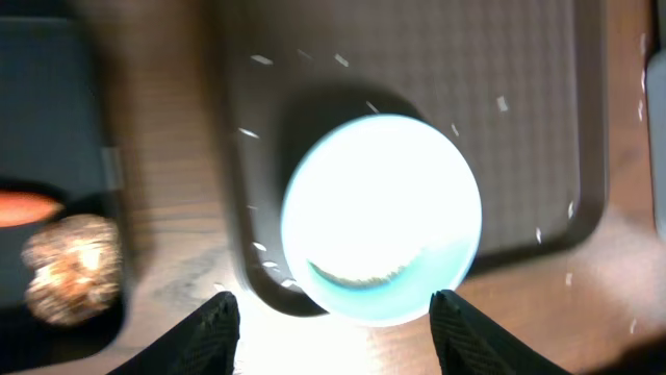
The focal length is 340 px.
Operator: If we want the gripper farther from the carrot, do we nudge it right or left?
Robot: right
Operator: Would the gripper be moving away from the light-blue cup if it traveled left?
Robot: yes
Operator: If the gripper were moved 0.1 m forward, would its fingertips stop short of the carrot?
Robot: no
